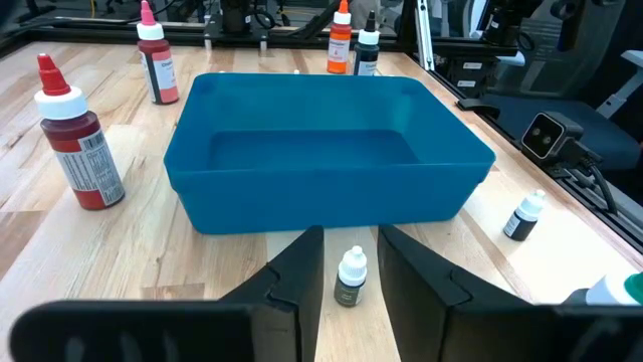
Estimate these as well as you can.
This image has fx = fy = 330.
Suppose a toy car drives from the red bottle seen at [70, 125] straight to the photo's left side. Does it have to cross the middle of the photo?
no
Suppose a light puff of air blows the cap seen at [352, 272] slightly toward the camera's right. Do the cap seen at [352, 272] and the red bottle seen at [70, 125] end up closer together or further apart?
further apart
